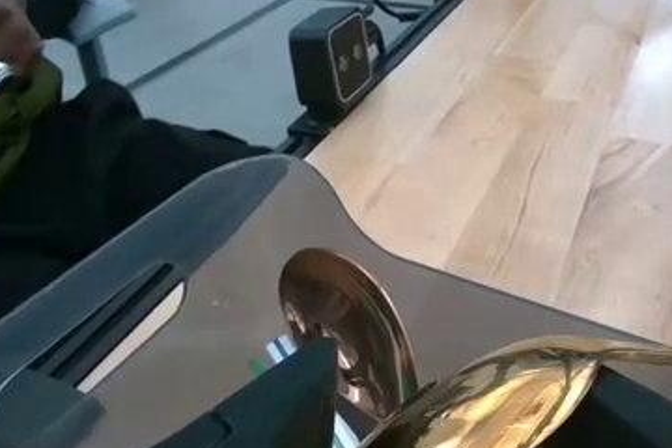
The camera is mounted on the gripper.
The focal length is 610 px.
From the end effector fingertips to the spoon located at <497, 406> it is 1.9 cm.
